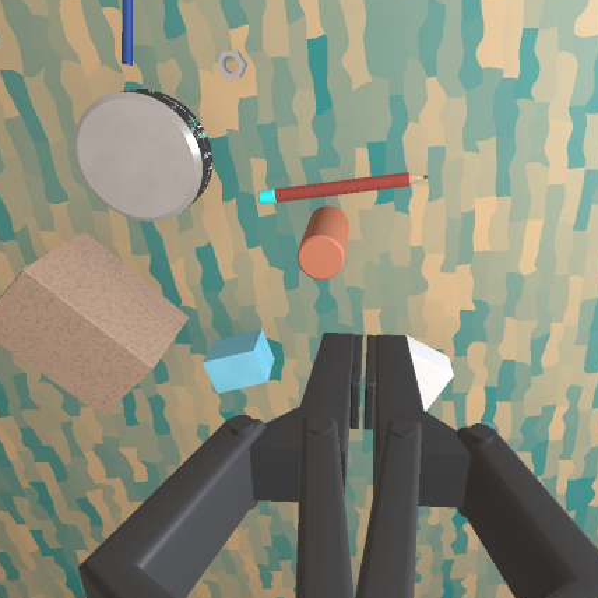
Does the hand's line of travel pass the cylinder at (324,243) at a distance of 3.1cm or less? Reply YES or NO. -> NO
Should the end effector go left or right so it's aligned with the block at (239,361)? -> left
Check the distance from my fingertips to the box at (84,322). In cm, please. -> 28.1cm
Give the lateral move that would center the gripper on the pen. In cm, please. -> 2.4cm left
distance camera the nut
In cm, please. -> 34.6cm
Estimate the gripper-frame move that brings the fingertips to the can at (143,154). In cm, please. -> 15.2cm left, 2.0cm up, 23.2cm forward
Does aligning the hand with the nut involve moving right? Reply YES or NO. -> NO
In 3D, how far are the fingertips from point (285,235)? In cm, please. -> 28.1cm
